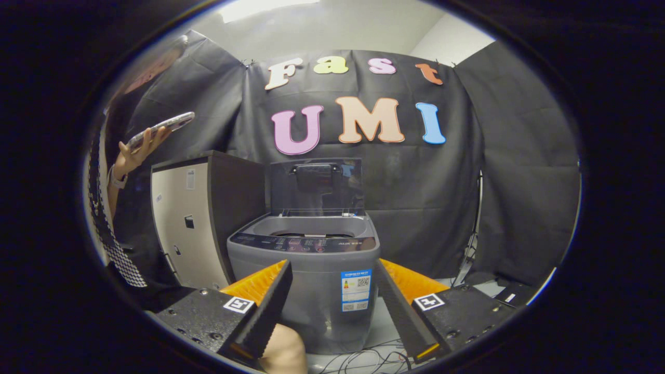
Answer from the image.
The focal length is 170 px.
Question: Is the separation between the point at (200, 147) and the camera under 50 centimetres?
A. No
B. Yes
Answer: A. No

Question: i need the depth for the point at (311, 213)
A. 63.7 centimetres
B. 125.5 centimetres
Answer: A. 63.7 centimetres

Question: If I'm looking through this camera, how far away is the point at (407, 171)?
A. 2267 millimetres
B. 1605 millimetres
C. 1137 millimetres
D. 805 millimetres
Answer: D. 805 millimetres

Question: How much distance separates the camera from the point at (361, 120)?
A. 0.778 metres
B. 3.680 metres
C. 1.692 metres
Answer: A. 0.778 metres

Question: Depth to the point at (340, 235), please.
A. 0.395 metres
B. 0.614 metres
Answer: B. 0.614 metres

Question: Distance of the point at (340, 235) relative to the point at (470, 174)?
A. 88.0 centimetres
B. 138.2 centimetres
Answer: A. 88.0 centimetres

